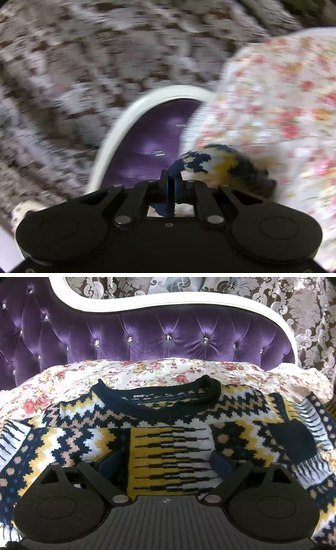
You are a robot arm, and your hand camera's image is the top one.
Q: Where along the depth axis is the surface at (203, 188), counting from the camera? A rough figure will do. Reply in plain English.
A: From where the picture was taken, the surface at (203, 188) is about 0.09m away.
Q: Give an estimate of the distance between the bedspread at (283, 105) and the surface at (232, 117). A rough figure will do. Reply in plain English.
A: In the real scene, the bedspread at (283, 105) and the surface at (232, 117) are separated by 0.11m, point to point.
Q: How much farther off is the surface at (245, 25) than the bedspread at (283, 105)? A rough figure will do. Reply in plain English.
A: With the bedspread at (283, 105) set to zero depth, the surface at (245, 25) sits at 0.12m.
